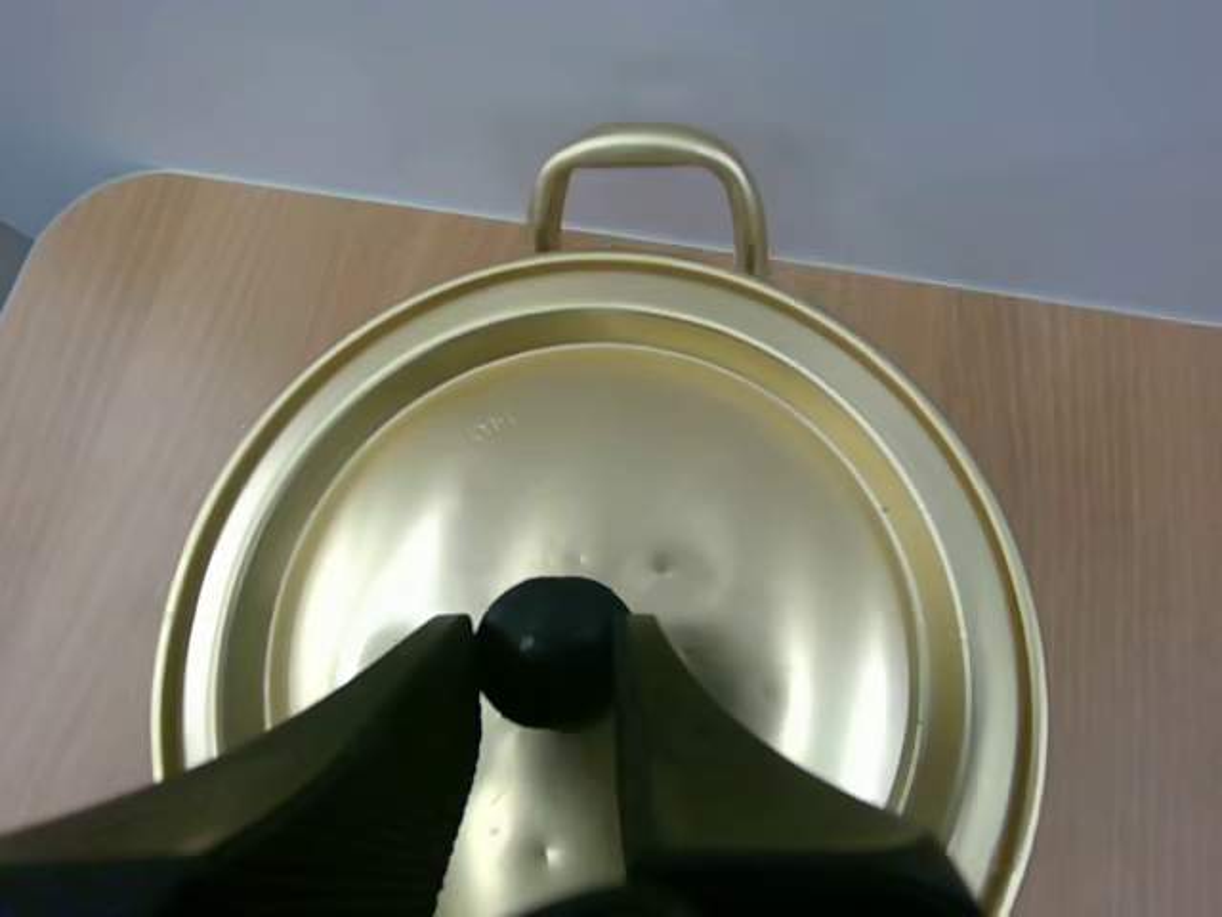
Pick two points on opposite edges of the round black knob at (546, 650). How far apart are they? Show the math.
Physical span ≈ 2.5 cm
Opposite edges: (534, 726), (559, 577)
Span in the image = √((559 - 534)² + (726 - 577)²) = 151 px
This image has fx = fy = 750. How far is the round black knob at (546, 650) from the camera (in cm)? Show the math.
Depth = focal length × physical span / span in the image = 750 × 2.5 / 151 = 12.4 cm
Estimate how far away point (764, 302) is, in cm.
15.2
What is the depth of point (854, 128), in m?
0.180
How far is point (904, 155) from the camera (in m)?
0.186
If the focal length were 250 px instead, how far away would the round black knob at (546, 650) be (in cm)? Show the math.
Depth = focal length × physical span / span in the image = 250 × 2.5 / 151 = 4.1 cm
